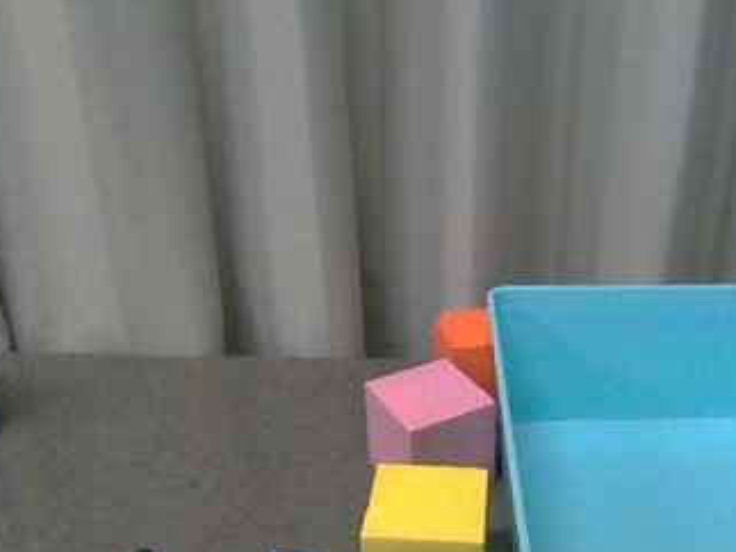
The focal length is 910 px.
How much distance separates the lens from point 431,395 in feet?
1.762

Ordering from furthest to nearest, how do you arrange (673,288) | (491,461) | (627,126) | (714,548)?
(627,126) → (673,288) → (491,461) → (714,548)

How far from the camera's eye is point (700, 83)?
0.612 meters

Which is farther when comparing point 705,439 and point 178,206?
point 178,206

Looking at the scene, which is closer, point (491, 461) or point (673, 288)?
point (491, 461)

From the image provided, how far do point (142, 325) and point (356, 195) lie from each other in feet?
0.641

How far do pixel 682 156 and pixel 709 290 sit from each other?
106 mm

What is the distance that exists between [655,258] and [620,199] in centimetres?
5.0

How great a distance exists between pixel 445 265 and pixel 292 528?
0.262 metres

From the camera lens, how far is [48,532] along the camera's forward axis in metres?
0.538

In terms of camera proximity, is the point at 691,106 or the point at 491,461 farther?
the point at 691,106

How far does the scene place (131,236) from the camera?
685 millimetres

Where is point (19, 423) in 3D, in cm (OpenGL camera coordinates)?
(-24.4, -10.4, -65.0)

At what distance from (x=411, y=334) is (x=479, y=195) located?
143mm

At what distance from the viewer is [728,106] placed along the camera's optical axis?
2.139 ft

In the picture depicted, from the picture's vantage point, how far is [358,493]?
55.5 cm

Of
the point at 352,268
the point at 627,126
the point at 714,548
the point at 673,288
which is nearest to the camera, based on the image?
the point at 714,548

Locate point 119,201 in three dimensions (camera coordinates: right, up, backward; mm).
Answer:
(-176, 51, -674)

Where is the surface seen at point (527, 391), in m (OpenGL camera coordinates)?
(0.109, -0.078, -0.608)

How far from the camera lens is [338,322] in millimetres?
710

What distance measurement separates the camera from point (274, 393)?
0.669 m

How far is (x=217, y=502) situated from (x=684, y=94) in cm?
40.5

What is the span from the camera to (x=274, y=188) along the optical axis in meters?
0.667
